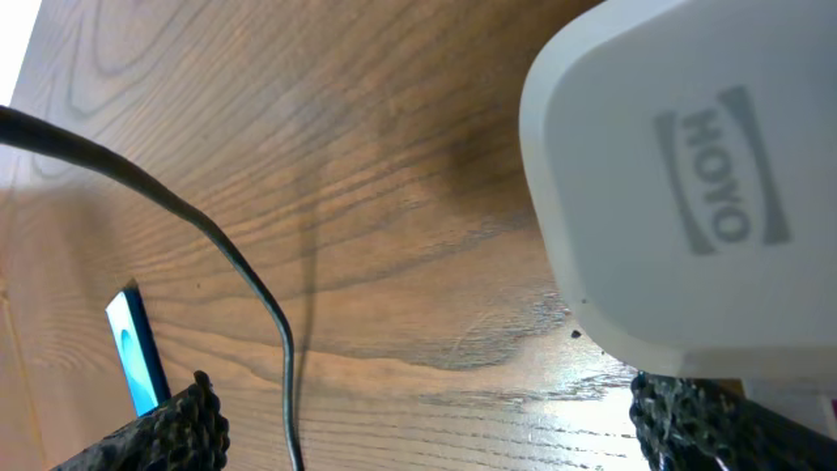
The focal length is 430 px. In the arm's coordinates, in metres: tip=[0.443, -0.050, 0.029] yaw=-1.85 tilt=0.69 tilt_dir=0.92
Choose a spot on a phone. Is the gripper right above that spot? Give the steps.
Phone: pixel (126, 312)
Where the gripper would land: (503, 326)
Error right in the image ≈ -0.321 m
Error up in the image ≈ -0.073 m (measured in the arm's xy plane; from this camera angle, the point appears above the landing spot)
Image right, in the arm's axes = (cos(yaw), sin(yaw)) = (cos(-1.85), sin(-1.85)) = (-0.276, -0.961)
Image up, in the arm's axes = (-sin(yaw), cos(yaw)) = (0.961, -0.276)
Move = error right · image right + error up · image up = -0.321 · (-0.276, -0.961) + (-0.073) · (0.961, -0.276) = (0.018, 0.329) m
New position = tip + move = (0.443, -0.050) + (0.018, 0.329) = (0.461, 0.279) m
Distance to move = √(0.018² + 0.329²) = 0.329 m
Lined up (within 0.02 m)? 0.329 ≥ 0.02, so no
